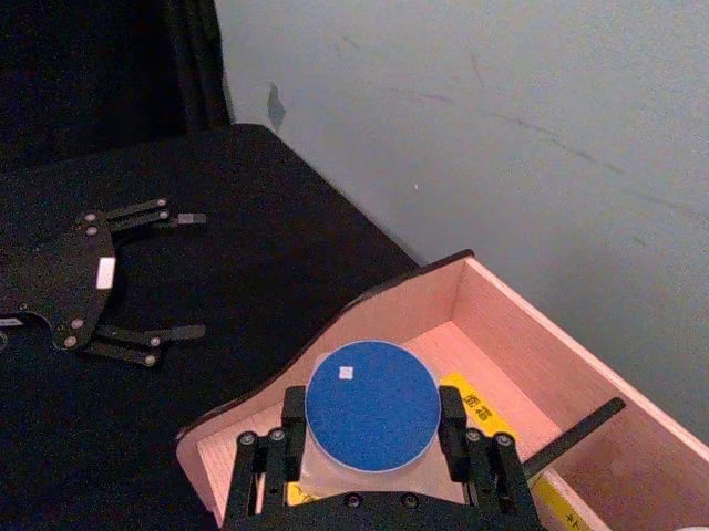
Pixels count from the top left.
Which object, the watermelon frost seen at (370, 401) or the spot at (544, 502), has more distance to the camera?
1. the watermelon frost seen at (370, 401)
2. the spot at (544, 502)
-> 2.
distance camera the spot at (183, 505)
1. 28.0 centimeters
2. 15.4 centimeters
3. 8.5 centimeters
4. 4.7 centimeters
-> 1.
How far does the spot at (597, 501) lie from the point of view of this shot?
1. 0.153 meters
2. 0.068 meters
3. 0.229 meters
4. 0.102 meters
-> 3.
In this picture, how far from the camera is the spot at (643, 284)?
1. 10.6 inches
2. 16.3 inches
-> 1.
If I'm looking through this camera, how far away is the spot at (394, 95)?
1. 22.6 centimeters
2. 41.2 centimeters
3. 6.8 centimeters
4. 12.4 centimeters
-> 2.
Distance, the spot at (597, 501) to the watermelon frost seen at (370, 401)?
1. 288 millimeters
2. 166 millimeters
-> 2.
